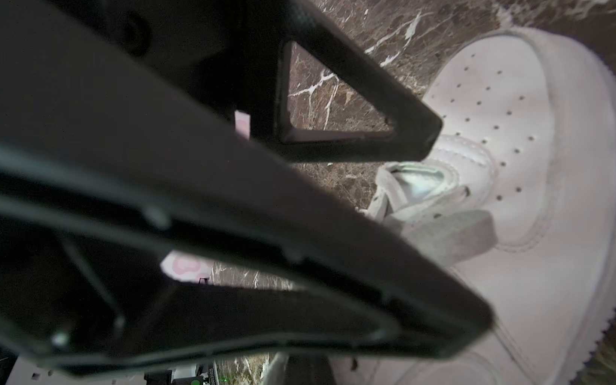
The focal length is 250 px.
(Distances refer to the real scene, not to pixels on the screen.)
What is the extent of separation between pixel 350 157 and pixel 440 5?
7.91 inches

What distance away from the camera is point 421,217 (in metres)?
0.11

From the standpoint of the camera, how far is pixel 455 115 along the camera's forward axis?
4.57 inches

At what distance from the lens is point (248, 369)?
1.172 feet

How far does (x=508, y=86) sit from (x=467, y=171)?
39 mm

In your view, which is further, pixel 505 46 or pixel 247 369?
pixel 247 369

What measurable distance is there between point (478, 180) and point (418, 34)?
18.3 centimetres

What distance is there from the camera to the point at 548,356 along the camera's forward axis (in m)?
0.09

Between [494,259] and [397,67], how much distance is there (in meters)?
0.20

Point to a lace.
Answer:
(269, 384)

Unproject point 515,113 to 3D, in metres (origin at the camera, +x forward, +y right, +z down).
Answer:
(0.105, 0.085, -0.030)

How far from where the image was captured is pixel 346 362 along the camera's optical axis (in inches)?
3.61

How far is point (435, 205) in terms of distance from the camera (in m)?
0.11

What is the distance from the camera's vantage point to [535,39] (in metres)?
0.11

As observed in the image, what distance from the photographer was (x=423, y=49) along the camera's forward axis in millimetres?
223

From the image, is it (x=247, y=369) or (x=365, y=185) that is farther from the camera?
(x=247, y=369)

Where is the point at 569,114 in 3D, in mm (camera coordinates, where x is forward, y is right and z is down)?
(100, 102, -28)

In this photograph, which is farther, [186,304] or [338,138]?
[338,138]
